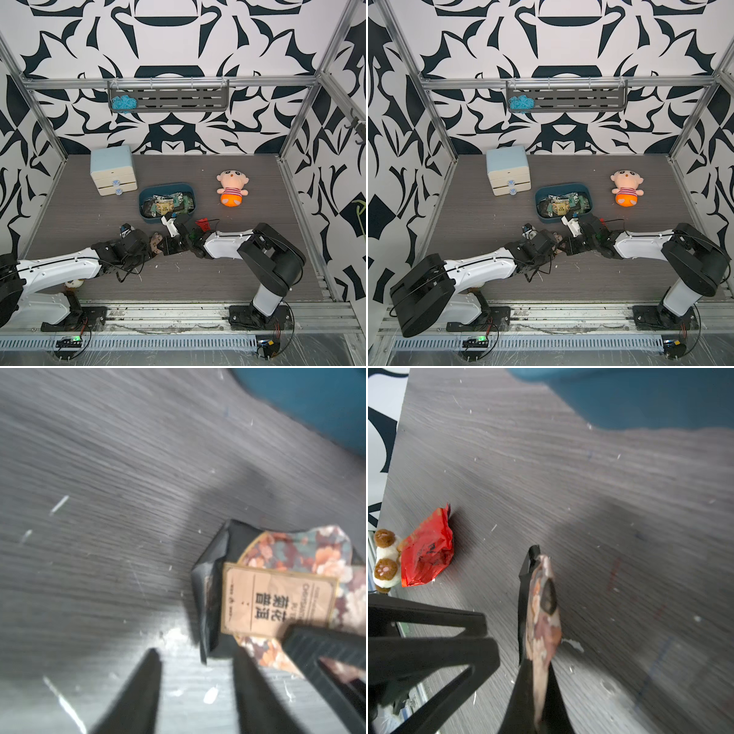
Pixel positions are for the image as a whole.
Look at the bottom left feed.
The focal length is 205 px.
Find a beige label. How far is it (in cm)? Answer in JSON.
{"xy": [285, 596], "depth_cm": 9.5}
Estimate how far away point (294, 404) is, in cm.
12.0
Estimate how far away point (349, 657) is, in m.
0.085
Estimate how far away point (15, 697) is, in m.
0.090
